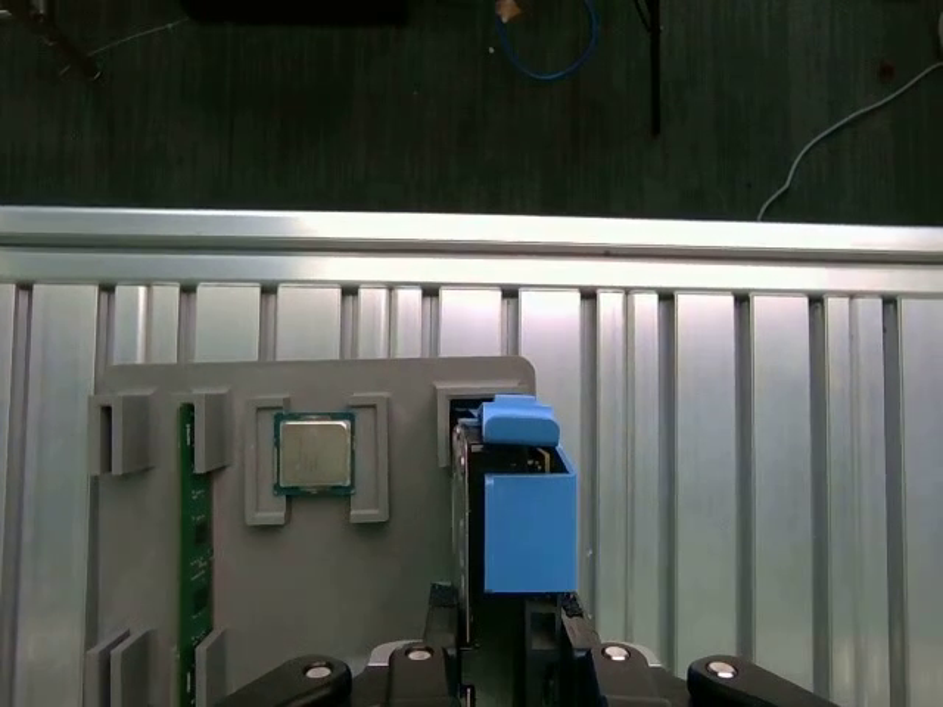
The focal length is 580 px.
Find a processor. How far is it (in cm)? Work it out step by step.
Location: (313, 452)
Endpoints: (274, 453), (354, 453)
Size in pixels = 354 - 274 = 80 px
Actual size ≈ 3.6 cm
Depth = focal length · actual size / size in pixels = 580 · 3.6 / 80 = 26.1 cm
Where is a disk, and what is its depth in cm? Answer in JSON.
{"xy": [516, 516], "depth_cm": 12.6}
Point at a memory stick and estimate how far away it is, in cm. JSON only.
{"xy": [186, 547], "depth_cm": 24.8}
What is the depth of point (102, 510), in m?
0.270
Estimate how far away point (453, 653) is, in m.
0.115
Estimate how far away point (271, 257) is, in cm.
28.6
